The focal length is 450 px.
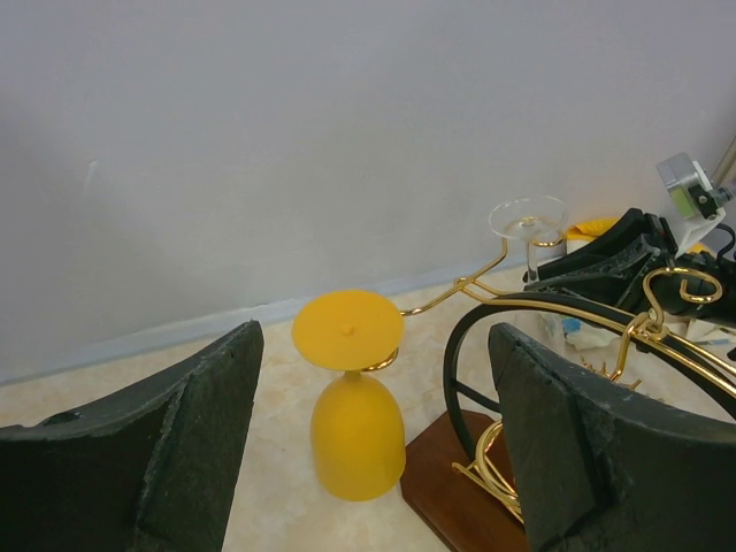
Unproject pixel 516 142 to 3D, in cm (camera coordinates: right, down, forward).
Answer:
(19.4, -18.3, 60.9)

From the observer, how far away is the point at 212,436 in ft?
0.346

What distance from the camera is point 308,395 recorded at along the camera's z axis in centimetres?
55.1

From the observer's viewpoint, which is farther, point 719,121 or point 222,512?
point 719,121

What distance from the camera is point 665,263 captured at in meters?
0.354

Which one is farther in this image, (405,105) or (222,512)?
(405,105)

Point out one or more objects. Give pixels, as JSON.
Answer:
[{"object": "yellow glass", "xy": [357, 443]}]

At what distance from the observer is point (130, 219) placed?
0.504 metres

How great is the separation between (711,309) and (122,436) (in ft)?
1.408

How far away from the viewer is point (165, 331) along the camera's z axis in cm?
61.3

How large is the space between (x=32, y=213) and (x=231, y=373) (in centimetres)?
47.7

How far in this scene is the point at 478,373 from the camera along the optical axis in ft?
1.898

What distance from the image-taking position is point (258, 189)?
53.3cm

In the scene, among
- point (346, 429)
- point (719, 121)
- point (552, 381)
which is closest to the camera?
point (552, 381)

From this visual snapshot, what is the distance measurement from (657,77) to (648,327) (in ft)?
1.736

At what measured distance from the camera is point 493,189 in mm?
653

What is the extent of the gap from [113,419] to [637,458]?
0.082 metres

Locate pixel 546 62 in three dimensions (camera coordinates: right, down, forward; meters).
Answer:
(0.211, -0.261, 0.544)
